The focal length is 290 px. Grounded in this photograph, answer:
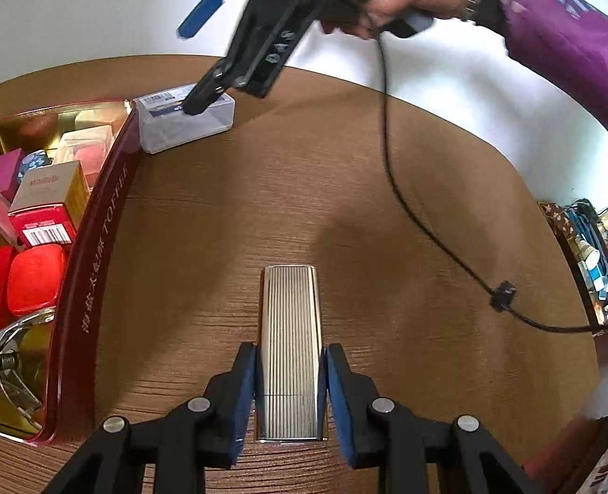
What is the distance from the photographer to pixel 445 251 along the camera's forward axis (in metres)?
0.25

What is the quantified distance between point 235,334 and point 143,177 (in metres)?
0.14

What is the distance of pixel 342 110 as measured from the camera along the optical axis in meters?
0.35

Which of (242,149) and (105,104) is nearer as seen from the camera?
(105,104)

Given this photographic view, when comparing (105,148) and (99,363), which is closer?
(99,363)

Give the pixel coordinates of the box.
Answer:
(185, 118)

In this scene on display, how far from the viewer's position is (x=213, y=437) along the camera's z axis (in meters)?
0.06

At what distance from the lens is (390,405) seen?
0.07 m

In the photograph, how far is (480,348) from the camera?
7.97 inches

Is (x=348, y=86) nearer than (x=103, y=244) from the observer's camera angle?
No

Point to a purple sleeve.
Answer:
(583, 54)

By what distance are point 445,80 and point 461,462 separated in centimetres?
54.6

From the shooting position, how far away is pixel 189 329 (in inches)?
5.80

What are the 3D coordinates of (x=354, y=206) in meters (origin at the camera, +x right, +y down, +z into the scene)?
(0.044, -0.036, 0.245)

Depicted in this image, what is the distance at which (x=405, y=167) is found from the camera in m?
0.31

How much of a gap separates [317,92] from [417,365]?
0.36m

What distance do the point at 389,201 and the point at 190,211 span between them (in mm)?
179

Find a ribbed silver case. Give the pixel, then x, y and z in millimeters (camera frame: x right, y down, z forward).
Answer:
[290,348], at (-5, 39, 106)

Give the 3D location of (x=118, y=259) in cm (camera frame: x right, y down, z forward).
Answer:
(-11.8, 0.6, 15.5)

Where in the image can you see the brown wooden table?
(388, 212)

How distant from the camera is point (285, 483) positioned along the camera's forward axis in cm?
11.3

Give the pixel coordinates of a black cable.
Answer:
(389, 175)
